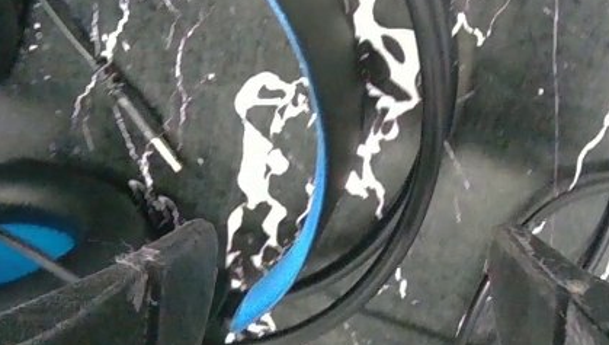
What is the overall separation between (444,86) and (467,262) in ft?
0.21

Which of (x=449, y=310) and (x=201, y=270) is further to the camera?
(x=449, y=310)

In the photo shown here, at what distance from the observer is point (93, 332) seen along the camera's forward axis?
3.55 inches

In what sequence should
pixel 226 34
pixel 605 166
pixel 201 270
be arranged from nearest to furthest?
pixel 201 270 < pixel 605 166 < pixel 226 34

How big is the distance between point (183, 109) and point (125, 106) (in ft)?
0.07

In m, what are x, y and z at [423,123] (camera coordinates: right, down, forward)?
(0.036, -0.015, 0.187)

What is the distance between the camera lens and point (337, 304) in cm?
22.7

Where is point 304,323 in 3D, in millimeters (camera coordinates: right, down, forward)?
(1, 56, 238)

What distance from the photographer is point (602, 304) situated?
0.09 meters

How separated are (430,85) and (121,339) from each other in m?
0.11

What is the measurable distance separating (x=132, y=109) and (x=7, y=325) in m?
0.14

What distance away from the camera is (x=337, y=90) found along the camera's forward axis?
17.3 centimetres

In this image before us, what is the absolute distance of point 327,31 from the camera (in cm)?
17.2

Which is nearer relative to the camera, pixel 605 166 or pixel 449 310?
pixel 605 166

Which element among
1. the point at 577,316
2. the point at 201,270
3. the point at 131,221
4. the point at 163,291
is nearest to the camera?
the point at 577,316

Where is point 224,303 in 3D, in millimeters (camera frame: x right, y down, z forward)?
(-30, 51, 252)

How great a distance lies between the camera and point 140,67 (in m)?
0.23

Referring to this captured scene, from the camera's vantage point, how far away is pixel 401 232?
20.6 cm

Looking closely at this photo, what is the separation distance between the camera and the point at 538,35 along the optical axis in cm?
16.5

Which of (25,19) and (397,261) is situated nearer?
(397,261)

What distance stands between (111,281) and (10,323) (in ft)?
0.06

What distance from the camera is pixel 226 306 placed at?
0.25m

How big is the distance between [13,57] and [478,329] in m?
0.20
